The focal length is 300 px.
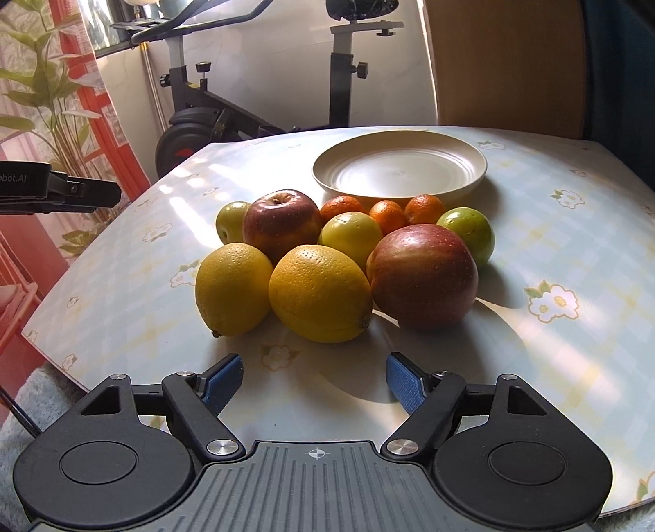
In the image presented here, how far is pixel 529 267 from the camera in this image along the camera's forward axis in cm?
19.0

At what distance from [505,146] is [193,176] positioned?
0.522 m

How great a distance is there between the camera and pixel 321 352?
0.602 feet

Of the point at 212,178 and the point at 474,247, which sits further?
the point at 212,178

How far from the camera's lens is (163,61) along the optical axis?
106.1 centimetres

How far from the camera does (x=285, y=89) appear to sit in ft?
3.514

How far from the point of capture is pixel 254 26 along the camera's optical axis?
2.887ft

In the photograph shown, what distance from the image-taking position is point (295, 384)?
171 millimetres

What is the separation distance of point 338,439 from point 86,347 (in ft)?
0.810

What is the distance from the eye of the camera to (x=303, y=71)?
99.9cm

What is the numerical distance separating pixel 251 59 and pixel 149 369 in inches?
50.58

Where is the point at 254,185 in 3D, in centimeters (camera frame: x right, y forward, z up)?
(-7.9, 39.0, 13.1)

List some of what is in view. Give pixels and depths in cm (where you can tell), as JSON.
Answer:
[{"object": "empty cream plate", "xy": [399, 172], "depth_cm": 32.5}, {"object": "plant", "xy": [53, 115]}]

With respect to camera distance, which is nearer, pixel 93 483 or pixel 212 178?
pixel 93 483

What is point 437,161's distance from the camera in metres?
0.327

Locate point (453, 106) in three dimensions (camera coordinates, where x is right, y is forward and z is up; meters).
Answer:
(0.262, 0.459, 0.333)

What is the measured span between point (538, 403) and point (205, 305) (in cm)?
17.8
